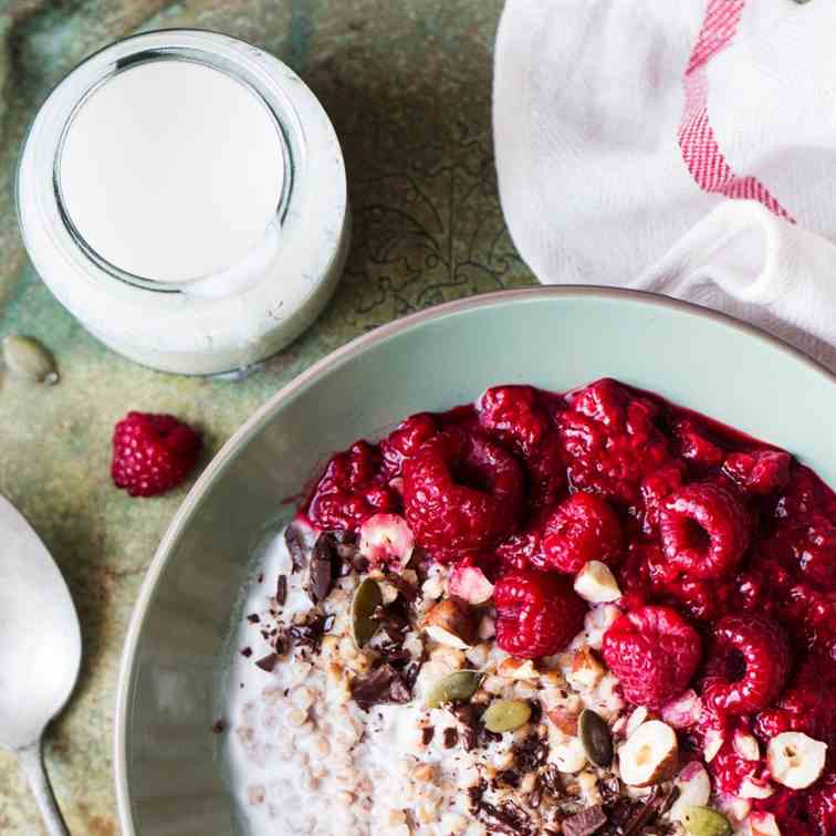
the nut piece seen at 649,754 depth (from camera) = 411 mm
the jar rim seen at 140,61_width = 54 mm
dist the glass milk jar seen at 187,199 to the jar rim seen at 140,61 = 31 mm
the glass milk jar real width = 74 mm
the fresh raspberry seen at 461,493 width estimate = 26 mm
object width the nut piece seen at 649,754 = 12 mm
